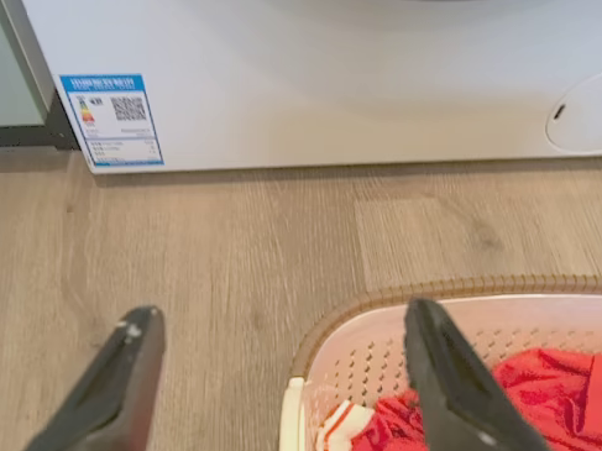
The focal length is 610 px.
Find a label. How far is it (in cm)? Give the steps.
Pixel: (109, 105)
Edges: (75, 129), (150, 110)
Size in the image = √((150 − 75)² + (129 − 110)²) = 77 px
Physical size ≈ 7.3 cm
Distance from the camera = focal length × physical size / size in the image = 610 × 7.3 / 77 = 57.8 cm
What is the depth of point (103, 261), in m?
0.58
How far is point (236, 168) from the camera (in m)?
0.61
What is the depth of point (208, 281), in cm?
56.7
